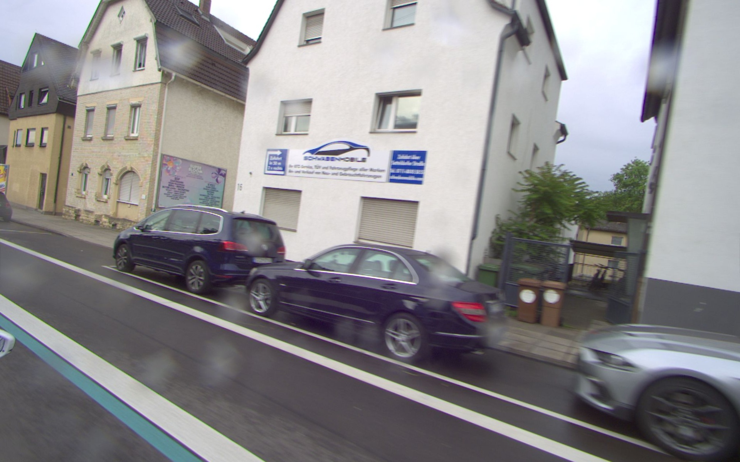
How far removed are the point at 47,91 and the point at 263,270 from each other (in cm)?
3139

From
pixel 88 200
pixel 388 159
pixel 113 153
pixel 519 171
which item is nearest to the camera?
pixel 388 159

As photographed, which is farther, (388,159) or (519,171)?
(519,171)

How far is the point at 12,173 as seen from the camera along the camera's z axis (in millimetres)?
30422

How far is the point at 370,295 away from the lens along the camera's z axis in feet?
17.4

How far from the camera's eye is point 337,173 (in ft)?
39.0

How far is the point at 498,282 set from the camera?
9.76 meters

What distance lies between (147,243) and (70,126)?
24.2m

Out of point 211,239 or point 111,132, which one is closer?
point 211,239

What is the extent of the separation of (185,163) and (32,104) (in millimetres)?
19477

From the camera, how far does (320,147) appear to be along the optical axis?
12.3 m

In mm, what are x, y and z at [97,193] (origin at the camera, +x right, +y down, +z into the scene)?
(-15529, -2584, 21520)

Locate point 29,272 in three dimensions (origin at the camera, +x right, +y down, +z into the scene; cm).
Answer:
(-687, 61, 765)

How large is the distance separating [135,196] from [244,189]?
9123 mm

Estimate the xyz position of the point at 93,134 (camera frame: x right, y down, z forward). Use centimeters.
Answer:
(-1629, -600, 2224)

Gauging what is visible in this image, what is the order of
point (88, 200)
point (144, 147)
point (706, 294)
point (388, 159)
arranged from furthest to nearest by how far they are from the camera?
1. point (88, 200)
2. point (144, 147)
3. point (388, 159)
4. point (706, 294)

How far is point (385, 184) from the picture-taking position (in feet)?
35.7

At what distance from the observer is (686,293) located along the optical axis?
721 centimetres

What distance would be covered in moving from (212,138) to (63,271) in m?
13.8

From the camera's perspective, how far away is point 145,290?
7425 millimetres

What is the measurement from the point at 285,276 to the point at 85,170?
78.1 feet

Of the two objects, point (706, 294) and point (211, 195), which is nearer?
point (706, 294)

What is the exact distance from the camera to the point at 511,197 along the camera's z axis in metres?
12.0
